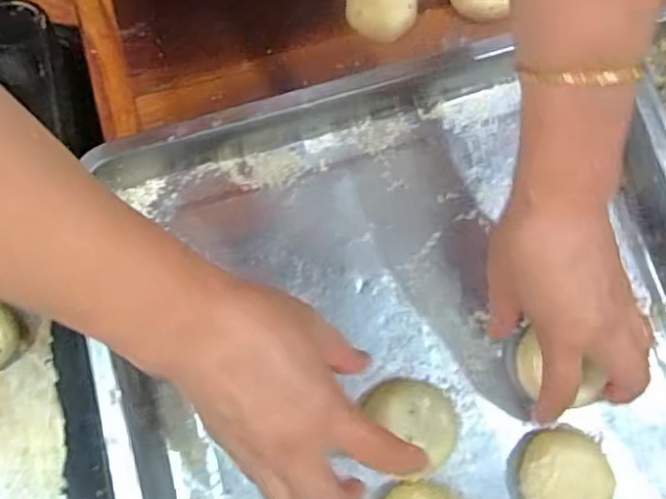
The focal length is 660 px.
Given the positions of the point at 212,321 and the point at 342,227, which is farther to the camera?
the point at 342,227

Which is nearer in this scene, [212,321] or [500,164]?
[212,321]

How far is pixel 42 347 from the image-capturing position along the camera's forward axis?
47.9cm

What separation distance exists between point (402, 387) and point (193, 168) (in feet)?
0.677

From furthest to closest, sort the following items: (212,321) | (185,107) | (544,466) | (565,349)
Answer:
(185,107)
(544,466)
(565,349)
(212,321)

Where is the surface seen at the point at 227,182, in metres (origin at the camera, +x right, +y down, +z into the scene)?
(-0.076, -0.049, 0.463)

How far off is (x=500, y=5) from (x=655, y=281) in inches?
9.17

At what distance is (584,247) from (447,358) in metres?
0.138

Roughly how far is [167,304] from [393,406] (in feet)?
0.592

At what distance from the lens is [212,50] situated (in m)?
0.516

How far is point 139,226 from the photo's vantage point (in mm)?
309

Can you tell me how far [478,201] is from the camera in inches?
18.54

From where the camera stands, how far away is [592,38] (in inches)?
11.69

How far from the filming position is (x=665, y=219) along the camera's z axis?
17.69 inches

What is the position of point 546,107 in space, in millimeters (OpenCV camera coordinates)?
(108, -73, 329)

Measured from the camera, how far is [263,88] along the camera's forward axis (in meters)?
0.507

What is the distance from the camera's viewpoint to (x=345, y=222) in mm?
464

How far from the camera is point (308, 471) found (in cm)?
35.0

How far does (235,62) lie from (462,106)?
183 millimetres

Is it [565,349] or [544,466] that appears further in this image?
[544,466]

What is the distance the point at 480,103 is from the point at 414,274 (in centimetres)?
13.4

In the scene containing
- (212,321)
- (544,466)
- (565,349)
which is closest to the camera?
(212,321)

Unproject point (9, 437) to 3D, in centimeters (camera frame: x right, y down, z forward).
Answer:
(-22.4, 12.8, 46.6)
